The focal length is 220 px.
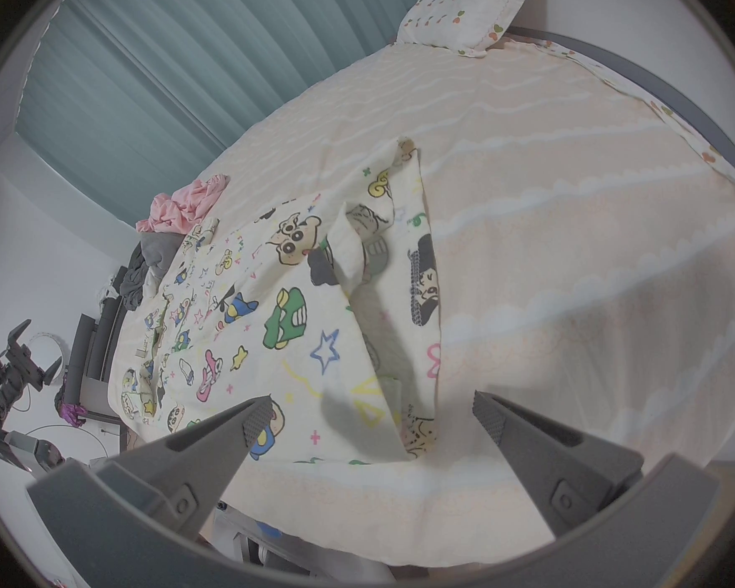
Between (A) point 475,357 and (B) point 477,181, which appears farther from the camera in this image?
(B) point 477,181

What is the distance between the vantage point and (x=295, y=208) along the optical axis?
238 mm

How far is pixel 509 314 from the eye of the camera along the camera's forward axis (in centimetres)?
10.7

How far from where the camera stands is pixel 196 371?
0.610 feet

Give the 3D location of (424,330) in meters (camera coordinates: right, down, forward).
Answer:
(0.034, 0.022, 0.125)

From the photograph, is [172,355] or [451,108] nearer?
[451,108]

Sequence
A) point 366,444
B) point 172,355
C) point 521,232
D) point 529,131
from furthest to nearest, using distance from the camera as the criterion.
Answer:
point 172,355 > point 529,131 > point 521,232 > point 366,444

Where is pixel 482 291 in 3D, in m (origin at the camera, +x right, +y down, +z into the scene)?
(0.068, -0.001, 0.119)

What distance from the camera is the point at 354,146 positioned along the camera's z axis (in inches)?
10.08

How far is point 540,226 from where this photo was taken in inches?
4.55

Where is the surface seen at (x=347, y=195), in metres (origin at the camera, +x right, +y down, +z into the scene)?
(-0.018, -0.089, 0.184)

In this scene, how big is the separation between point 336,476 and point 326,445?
3.3cm

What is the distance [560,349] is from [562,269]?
0.157 feet

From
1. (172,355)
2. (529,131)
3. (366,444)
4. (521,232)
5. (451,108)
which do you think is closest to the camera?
(366,444)

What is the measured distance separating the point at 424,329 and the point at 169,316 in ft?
1.43

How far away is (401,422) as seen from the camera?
0.351ft

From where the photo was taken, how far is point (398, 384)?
116mm

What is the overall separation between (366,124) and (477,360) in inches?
13.47

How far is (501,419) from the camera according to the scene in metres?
0.07

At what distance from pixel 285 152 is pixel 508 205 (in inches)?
17.05

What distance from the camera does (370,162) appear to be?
0.587 feet

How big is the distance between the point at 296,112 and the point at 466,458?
0.88m

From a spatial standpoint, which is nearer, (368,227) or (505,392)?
(505,392)
